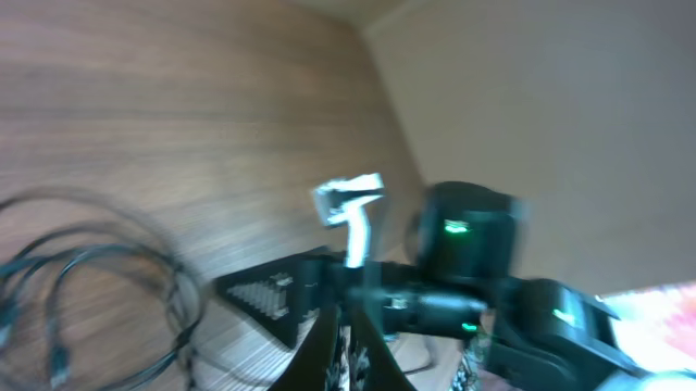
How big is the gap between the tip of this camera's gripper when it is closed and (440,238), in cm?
16.2

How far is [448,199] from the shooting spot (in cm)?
24.2

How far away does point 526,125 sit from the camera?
0.749 metres

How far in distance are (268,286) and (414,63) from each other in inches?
28.96

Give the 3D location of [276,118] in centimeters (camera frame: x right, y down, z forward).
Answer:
(-10.1, -10.9, 49.3)

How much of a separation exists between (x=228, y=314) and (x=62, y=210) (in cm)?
17.0

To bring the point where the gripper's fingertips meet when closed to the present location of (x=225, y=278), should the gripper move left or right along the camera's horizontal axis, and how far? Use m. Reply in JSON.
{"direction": "left", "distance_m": 0.089}

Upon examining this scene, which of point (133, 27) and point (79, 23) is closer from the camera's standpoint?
point (79, 23)

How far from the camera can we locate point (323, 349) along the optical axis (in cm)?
6.7

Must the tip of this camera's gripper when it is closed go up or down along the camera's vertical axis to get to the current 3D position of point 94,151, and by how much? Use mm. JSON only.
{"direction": "up", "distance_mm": 72}

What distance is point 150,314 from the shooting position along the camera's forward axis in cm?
29.8

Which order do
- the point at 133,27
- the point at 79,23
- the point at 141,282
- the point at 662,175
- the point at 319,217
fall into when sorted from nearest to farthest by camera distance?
1. the point at 141,282
2. the point at 79,23
3. the point at 133,27
4. the point at 319,217
5. the point at 662,175

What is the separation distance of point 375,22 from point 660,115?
61.2cm

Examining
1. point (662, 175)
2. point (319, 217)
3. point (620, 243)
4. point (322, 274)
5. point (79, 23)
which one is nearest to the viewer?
point (322, 274)

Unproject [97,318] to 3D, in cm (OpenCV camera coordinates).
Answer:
(-19.3, 9.4, 26.7)

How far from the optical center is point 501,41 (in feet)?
2.427

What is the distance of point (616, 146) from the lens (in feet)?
2.232

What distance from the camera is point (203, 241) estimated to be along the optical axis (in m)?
0.355

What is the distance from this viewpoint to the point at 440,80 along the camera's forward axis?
818 millimetres

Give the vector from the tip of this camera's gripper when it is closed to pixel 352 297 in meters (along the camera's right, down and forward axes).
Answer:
(0.004, 0.038, 0.155)

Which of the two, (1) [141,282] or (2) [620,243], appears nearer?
(1) [141,282]

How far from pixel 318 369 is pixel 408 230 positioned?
650 mm

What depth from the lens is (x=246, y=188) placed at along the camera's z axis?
417 mm

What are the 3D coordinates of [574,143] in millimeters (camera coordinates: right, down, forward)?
(461, -107, 713)

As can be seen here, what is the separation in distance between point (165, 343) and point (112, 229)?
0.351 ft

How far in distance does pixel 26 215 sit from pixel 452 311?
31.7 centimetres
